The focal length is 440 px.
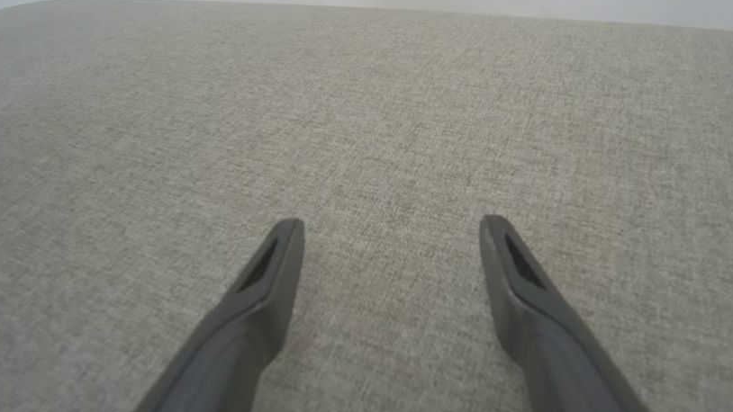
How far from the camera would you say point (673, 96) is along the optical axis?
180mm

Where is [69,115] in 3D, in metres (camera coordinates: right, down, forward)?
(-0.146, -0.045, 0.230)

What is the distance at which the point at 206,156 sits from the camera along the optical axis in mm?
187

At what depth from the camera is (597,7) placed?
378 millimetres

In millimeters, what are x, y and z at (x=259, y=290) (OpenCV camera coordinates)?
(-21, 17, 90)

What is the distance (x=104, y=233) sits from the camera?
158 millimetres

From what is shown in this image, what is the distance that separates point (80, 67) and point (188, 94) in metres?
0.095

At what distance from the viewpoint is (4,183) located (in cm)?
19.1

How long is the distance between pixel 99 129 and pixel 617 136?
226 millimetres

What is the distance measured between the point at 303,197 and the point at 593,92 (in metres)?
0.137

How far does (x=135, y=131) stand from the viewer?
0.211 m

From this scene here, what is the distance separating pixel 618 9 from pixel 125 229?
41.2 cm

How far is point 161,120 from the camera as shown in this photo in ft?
0.710

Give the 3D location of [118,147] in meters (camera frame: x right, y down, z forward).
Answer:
(-0.108, -0.026, 0.203)

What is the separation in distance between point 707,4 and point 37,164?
46.4cm

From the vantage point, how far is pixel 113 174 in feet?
0.611

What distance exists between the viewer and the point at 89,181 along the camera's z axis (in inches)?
7.23
